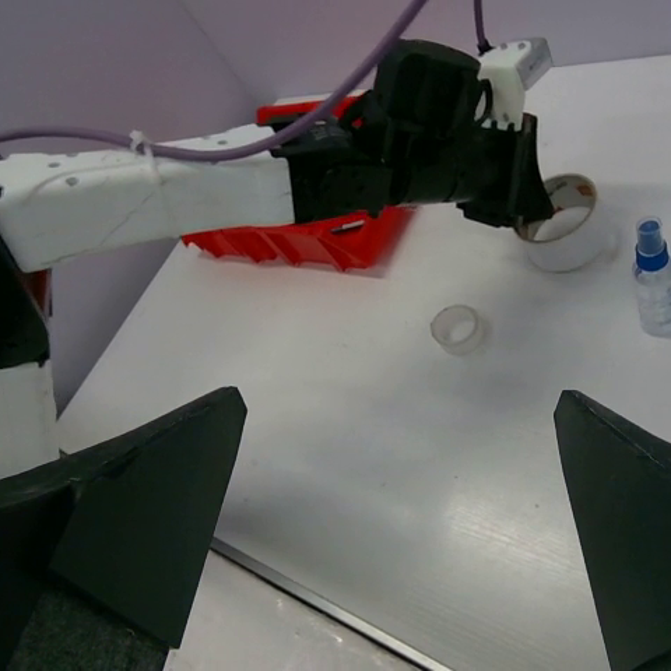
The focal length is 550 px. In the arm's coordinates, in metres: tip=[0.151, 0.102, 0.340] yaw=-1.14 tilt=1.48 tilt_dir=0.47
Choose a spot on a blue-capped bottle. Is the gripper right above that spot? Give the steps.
Blue-capped bottle: pixel (654, 269)
Where the gripper would land: (604, 590)
Gap right in the image ≈ 0.088 m
Gap up in the image ≈ 0.203 m
Image right, in the arm's axes = (cos(yaw), sin(yaw)) = (cos(-1.14), sin(-1.14)) = (0.418, -0.909)
Image up, in the arm's axes = (-sin(yaw), cos(yaw)) = (0.909, 0.418)
Move = gap right × image right + gap up × image up = 0.088 × (0.418, -0.909) + 0.203 × (0.909, 0.418) = (0.221, 0.005) m
New position = tip + move = (0.151, 0.102) + (0.221, 0.005) = (0.372, 0.107) m
Distance to move = √(0.221² + 0.005²) = 0.221 m
Lined up (within 0.02 m)? 0.221 ≥ 0.02, so no
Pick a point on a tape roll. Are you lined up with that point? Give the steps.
Tape roll: pixel (562, 243)
Where the gripper would land: (604, 590)
Gap right in the image ≈ 0.020 m, after correcting for the viewing angle (in raw pixels, the point is left of the landing spot)
Gap up in the image ≈ 0.300 m
Image right, in the arm's axes = (cos(yaw), sin(yaw)) = (cos(-1.14), sin(-1.14)) = (0.418, -0.909)
Image up, in the arm's axes = (-sin(yaw), cos(yaw)) = (0.909, 0.418)
Move = gap right × image right + gap up × image up = 0.020 × (0.418, -0.909) + 0.300 × (0.909, 0.418) = (0.281, 0.107) m
New position = tip + move = (0.151, 0.102) + (0.281, 0.107) = (0.432, 0.209) m
Distance to move = √(0.281² + 0.107²) = 0.301 m
Lined up (within 0.02 m)? 0.301 ≥ 0.02, so no
